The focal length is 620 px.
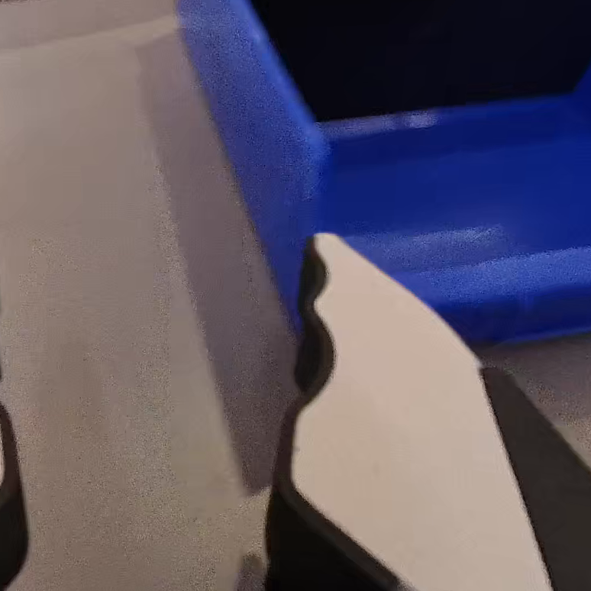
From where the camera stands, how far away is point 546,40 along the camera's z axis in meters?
0.328

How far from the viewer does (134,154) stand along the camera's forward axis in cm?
30.1

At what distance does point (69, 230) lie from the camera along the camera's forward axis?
262mm

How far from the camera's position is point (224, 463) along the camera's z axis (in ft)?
0.675

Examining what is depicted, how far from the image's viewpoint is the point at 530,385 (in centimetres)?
24.6

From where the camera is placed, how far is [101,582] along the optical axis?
175 mm

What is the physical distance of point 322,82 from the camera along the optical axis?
30.2 centimetres
